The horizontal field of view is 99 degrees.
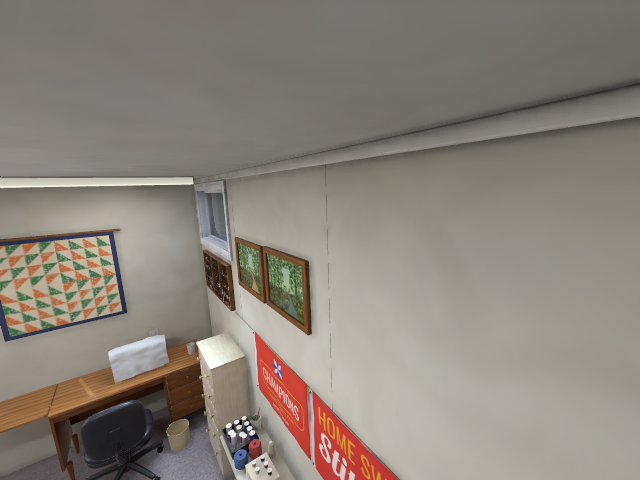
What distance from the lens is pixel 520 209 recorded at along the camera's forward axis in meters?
0.588

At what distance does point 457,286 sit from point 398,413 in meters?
0.556

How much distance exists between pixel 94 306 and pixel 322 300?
268.5 cm

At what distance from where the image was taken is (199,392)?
289.4cm

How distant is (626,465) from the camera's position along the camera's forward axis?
50.7cm

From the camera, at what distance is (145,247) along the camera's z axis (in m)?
2.907

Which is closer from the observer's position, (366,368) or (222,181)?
(366,368)

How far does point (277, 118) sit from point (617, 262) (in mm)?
683

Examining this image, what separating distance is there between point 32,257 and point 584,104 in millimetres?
3577

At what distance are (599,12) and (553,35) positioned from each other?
38mm

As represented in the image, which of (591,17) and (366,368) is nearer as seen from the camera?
(591,17)

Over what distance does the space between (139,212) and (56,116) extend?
2721 millimetres

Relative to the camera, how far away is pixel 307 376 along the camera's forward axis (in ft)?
4.914

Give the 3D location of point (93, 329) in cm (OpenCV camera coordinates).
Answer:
(-227.3, 89.8, 274.0)

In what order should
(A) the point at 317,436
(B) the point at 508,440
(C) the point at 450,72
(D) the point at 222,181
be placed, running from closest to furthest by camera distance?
(C) the point at 450,72
(B) the point at 508,440
(A) the point at 317,436
(D) the point at 222,181

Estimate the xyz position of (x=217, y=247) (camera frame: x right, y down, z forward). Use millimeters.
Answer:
(-981, 72, 2612)

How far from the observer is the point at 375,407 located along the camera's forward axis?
1067 mm

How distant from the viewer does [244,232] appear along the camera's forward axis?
1.998 meters

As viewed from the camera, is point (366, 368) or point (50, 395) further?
point (50, 395)

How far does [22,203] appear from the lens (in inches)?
92.11

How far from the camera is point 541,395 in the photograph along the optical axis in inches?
23.76

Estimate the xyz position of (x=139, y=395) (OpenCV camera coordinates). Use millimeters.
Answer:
(-1971, 1698, 2981)

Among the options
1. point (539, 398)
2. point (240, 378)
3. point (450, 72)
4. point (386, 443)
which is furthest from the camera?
point (240, 378)
